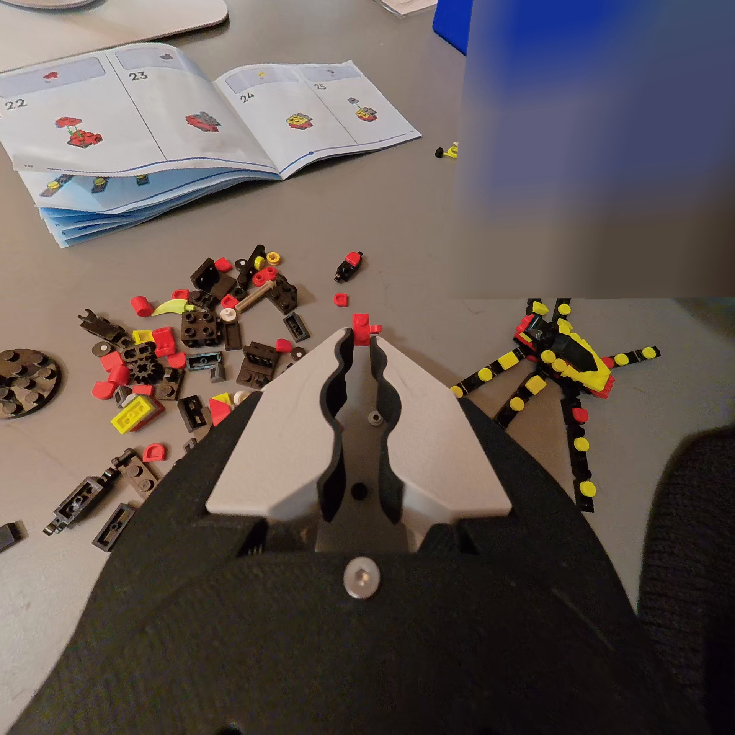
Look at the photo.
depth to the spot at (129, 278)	16.7 cm
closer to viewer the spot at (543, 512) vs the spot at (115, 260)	the spot at (543, 512)
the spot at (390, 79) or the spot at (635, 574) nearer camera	the spot at (635, 574)
